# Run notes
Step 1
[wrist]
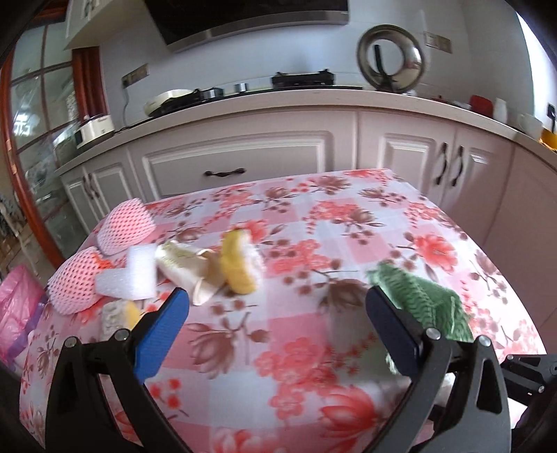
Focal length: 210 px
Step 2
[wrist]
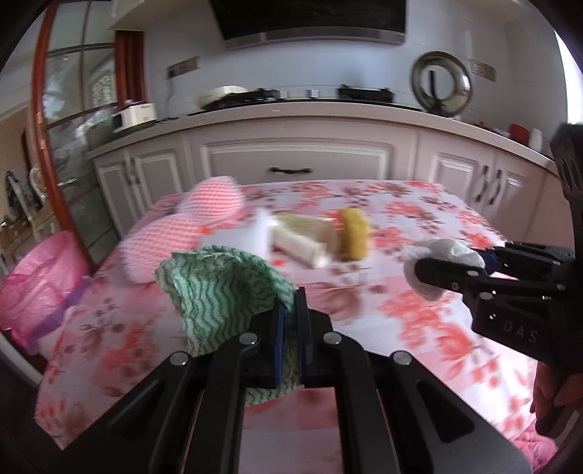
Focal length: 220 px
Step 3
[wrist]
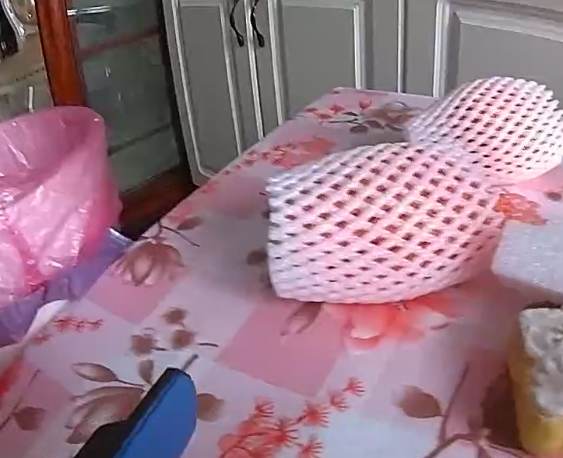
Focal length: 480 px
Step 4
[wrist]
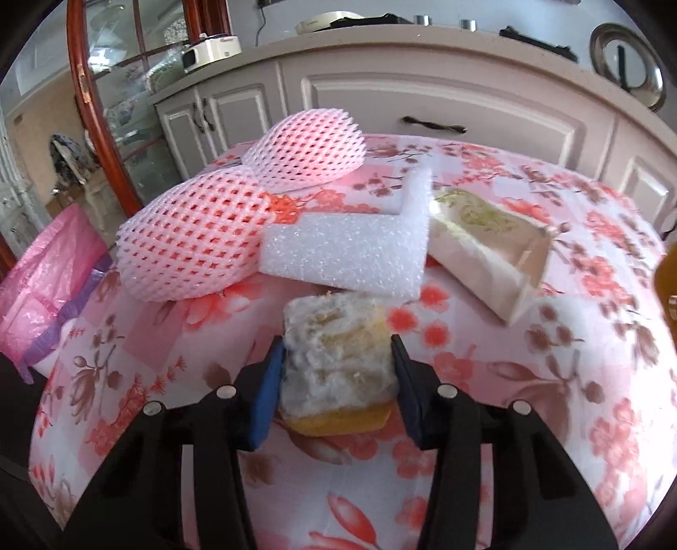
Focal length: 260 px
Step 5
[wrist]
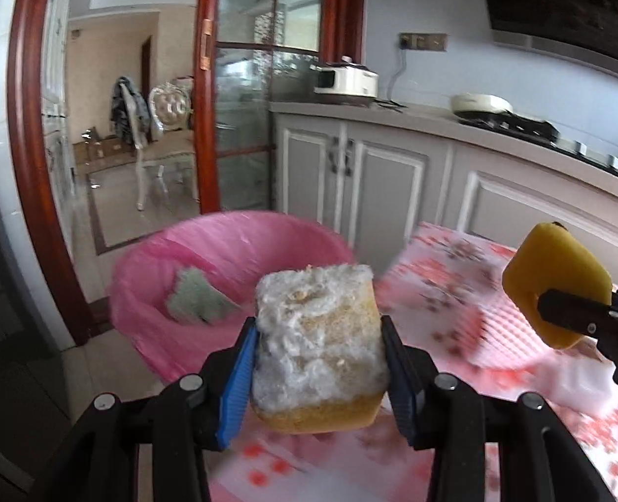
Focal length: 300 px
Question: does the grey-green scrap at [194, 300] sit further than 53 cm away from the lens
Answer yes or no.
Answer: No

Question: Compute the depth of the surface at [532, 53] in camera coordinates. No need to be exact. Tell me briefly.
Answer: I'd say 76 cm.

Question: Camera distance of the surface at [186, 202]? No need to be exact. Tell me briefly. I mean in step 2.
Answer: 36 cm, roughly.

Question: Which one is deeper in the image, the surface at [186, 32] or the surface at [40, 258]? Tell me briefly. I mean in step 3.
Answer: I think the surface at [186, 32].

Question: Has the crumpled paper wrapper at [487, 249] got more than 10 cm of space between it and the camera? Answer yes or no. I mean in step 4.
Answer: Yes

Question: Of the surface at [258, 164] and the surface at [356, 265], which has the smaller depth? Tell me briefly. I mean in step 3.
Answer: Should be the surface at [356, 265].

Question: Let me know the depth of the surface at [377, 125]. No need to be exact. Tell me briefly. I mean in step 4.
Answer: Estimated at 49 cm.

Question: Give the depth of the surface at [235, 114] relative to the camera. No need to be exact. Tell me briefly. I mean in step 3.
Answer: 114 cm or so.

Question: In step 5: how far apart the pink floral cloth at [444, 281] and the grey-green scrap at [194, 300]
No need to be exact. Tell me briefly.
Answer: Around 34 cm, point to point.

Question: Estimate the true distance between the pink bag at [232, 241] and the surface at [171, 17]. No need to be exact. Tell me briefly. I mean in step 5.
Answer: My estimate is 503 cm.

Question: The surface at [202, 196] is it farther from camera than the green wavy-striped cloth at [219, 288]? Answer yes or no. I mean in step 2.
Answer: Yes

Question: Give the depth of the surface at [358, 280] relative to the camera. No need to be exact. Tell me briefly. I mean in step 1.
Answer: Somewhere near 23 cm.

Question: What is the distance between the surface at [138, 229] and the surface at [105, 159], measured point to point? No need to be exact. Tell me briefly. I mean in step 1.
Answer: Estimated: 60 cm.

